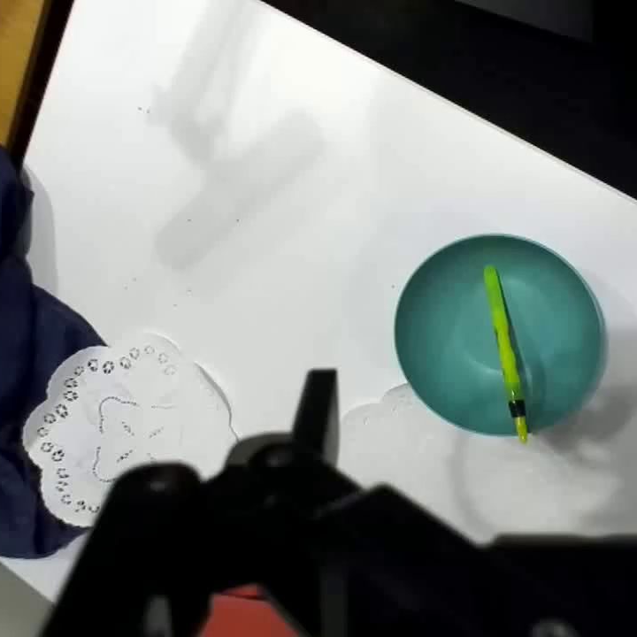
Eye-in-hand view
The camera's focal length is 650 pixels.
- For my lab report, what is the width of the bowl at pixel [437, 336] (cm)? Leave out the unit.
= 17.3
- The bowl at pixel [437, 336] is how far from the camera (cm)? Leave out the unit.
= 60.6
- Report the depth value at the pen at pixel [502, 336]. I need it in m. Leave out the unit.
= 0.570
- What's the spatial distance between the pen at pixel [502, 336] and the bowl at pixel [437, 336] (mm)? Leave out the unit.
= 65
